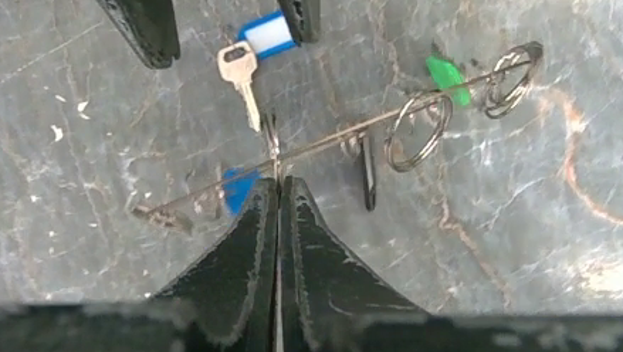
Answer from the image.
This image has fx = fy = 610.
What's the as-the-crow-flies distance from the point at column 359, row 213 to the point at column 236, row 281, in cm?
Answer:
25.7
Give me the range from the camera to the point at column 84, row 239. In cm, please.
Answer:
38.8
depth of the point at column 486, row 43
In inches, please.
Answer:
12.5
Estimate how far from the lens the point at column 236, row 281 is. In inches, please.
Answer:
3.5
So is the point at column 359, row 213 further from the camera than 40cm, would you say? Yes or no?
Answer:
no
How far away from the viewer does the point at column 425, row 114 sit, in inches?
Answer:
13.0
